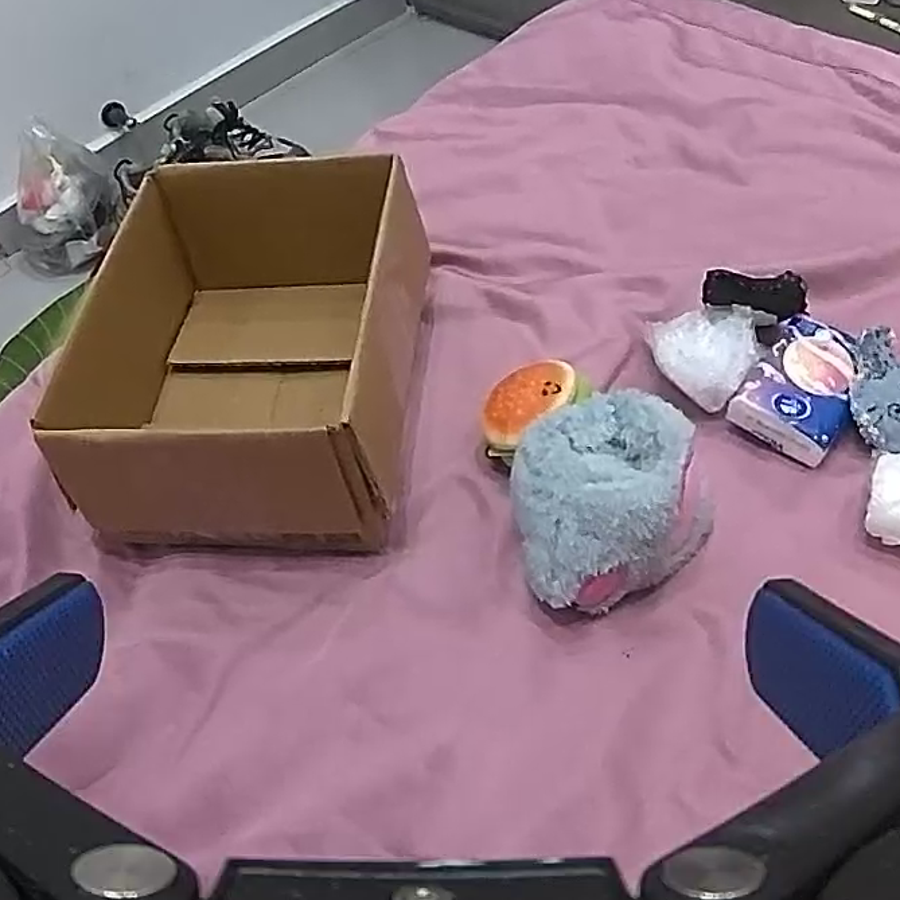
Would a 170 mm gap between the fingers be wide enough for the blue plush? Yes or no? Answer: yes
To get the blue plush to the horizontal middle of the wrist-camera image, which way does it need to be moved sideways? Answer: left
